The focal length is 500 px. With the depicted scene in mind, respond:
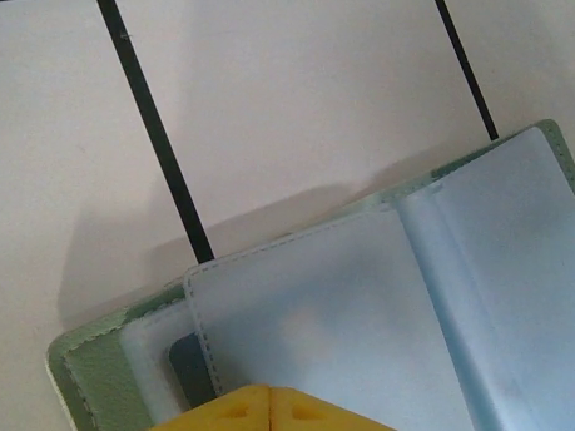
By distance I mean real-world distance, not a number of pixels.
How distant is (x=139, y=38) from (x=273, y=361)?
7.6 centimetres

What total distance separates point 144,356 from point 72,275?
0.022 m

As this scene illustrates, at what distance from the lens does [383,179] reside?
0.436 ft

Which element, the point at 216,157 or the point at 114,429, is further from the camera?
the point at 216,157

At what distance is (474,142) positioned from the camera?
0.495 feet

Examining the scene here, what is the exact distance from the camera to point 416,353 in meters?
0.113

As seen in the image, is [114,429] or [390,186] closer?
[114,429]

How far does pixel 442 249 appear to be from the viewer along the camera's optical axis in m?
0.122

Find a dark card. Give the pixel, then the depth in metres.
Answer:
[187, 362], 0.090 metres

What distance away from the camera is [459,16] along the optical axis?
6.26 inches

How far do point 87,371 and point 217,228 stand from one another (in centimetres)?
4.0

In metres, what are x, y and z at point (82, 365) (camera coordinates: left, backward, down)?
(0.038, -0.088, 0.028)

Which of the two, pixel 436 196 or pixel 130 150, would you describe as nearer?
pixel 130 150

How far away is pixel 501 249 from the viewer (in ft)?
0.430

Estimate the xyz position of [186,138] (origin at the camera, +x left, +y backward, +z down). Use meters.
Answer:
(0.023, -0.111, -0.017)

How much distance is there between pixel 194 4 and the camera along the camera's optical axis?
0.118 meters

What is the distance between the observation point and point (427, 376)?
0.370ft

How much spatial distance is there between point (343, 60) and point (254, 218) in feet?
0.170
